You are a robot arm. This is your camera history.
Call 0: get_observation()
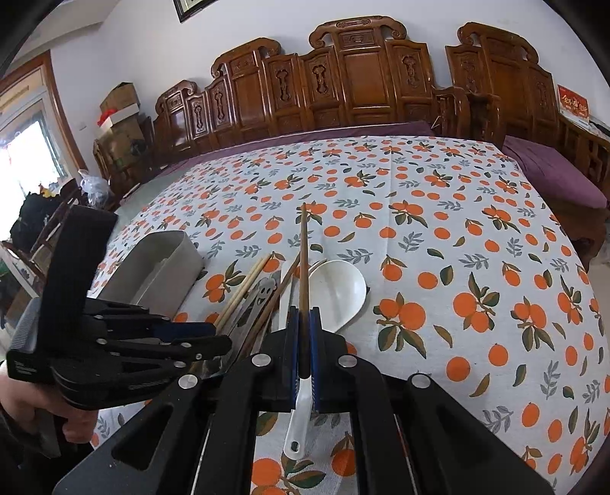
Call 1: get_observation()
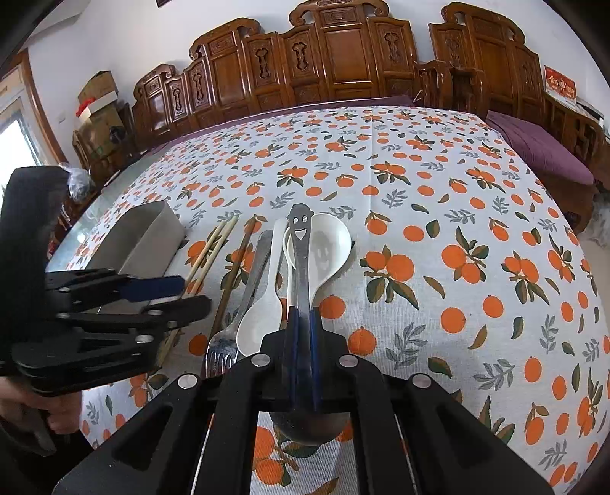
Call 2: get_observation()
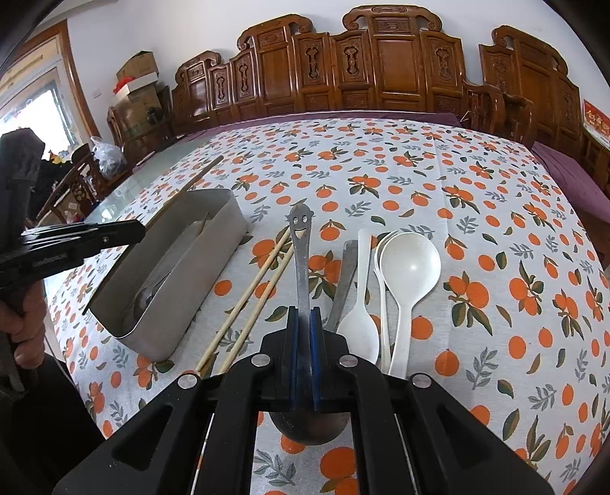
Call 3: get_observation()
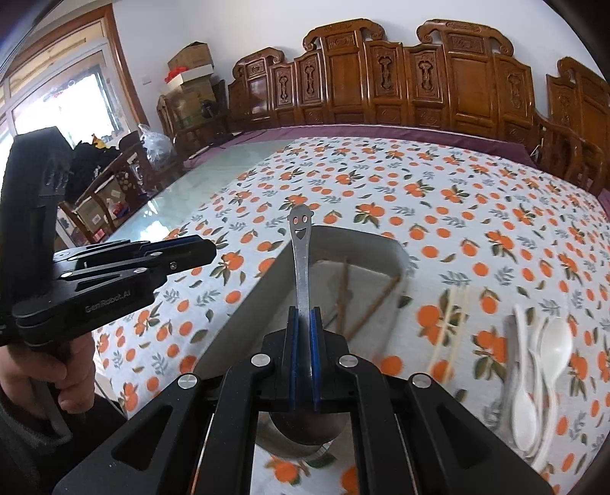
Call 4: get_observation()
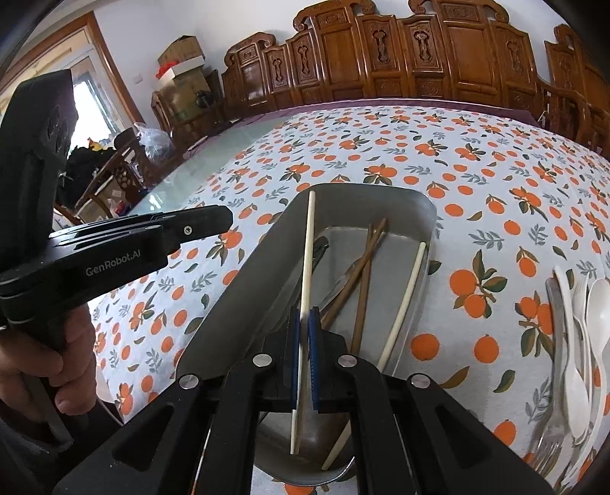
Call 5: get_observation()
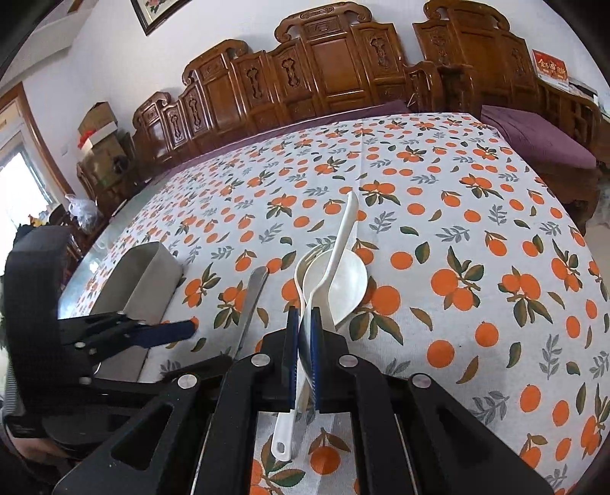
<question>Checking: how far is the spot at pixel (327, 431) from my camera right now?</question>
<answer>127 millimeters</answer>
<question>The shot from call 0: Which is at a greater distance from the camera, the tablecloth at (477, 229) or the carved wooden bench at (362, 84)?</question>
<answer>The carved wooden bench</answer>
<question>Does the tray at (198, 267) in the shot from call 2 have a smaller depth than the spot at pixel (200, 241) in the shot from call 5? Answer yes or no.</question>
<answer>Yes</answer>
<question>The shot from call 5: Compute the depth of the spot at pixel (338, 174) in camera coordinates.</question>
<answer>345 millimeters</answer>
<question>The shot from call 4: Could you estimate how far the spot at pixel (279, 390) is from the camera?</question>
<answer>68 millimeters</answer>
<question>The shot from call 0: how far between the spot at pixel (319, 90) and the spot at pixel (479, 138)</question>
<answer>852 millimeters</answer>
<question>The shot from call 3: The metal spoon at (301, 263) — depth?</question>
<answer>151 millimeters</answer>
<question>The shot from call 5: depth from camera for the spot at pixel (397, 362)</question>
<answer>146 millimeters</answer>
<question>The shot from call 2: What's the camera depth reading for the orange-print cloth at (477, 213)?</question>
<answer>234 millimeters</answer>
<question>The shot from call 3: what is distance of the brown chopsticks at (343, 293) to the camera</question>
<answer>249 millimeters</answer>
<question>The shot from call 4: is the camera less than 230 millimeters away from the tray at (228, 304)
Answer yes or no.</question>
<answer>Yes</answer>
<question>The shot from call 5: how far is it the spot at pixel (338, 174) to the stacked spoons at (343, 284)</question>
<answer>213 millimeters</answer>
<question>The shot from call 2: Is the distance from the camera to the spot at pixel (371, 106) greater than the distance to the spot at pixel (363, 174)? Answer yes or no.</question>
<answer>Yes</answer>
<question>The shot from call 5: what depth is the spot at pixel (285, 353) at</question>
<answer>85 millimeters</answer>
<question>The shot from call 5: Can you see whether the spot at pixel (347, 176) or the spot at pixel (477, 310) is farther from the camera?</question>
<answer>The spot at pixel (347, 176)</answer>
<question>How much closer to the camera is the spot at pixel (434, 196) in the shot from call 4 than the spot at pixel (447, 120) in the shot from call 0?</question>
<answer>405 millimeters</answer>
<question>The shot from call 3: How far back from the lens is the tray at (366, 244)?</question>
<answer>242 millimeters</answer>
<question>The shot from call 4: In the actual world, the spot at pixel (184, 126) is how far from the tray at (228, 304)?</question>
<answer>1816 millimeters</answer>
